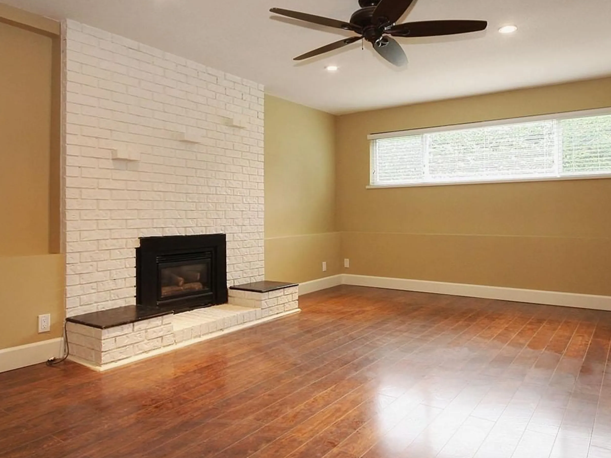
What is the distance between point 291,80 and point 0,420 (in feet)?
12.9

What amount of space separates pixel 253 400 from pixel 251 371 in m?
0.49

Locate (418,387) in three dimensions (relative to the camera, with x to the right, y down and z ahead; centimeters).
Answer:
(70, 97, 291)

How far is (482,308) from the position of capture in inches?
201

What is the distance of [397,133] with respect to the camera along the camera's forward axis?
21.0ft

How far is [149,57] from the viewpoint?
4.18 meters

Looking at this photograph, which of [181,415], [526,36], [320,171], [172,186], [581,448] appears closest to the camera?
[581,448]

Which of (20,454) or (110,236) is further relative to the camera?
(110,236)

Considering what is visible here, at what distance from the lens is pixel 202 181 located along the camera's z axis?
15.6ft

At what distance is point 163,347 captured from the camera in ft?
12.4

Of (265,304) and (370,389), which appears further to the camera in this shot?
(265,304)

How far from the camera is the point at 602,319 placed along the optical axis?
14.9ft

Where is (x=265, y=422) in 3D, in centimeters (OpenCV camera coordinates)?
(-20, 99, 249)

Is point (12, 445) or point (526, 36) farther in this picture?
point (526, 36)

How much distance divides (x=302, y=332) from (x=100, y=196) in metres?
2.06

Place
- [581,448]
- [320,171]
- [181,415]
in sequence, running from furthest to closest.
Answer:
[320,171], [181,415], [581,448]

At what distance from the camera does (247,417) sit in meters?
2.55

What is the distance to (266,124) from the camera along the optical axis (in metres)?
5.69

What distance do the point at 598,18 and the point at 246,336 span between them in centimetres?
382

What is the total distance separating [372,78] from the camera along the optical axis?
501cm

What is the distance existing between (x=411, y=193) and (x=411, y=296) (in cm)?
144

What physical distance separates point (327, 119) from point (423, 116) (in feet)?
4.70

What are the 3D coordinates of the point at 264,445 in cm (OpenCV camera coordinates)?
(-18, 99, 223)
